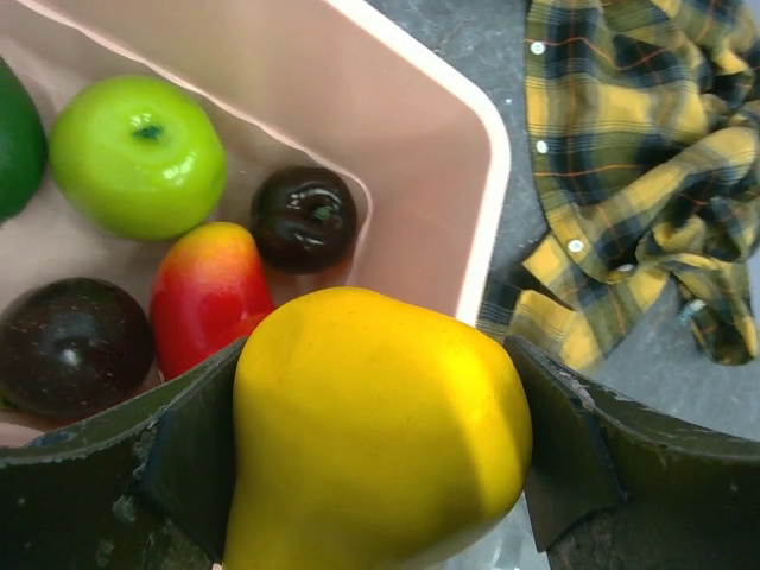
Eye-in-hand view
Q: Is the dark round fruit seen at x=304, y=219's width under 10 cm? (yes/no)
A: yes
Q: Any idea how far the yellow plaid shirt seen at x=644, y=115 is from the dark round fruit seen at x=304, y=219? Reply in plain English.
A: A straight line from the yellow plaid shirt seen at x=644, y=115 to the dark round fruit seen at x=304, y=219 would be 36.7 cm long.
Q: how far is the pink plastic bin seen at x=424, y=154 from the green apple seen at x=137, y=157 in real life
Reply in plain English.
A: A string stretched from the green apple seen at x=137, y=157 to the pink plastic bin seen at x=424, y=154 would measure 13.5 cm.
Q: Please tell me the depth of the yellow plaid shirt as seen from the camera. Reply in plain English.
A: The distance between the camera and the yellow plaid shirt comes out to 44.0 cm.
